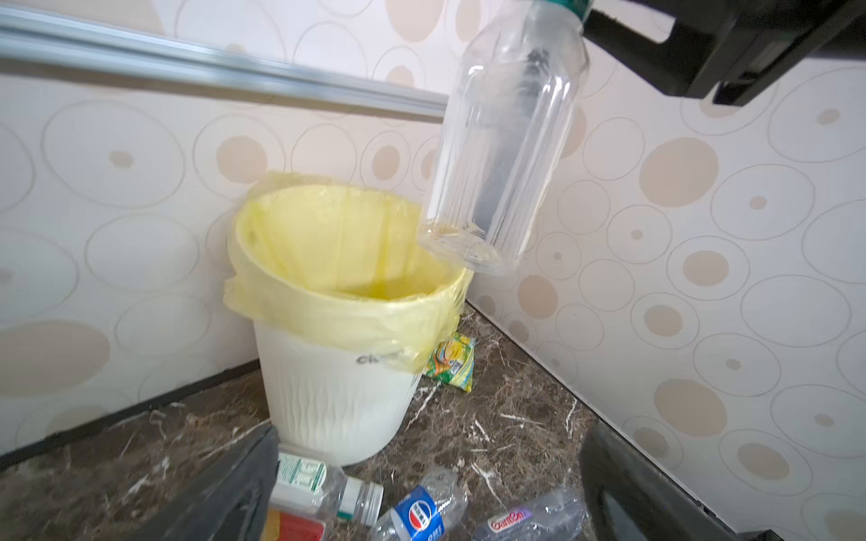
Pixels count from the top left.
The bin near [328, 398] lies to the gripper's left.
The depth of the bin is 33.1 cm.
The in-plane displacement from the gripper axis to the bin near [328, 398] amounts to 10.7 cm left and 17.8 cm down.
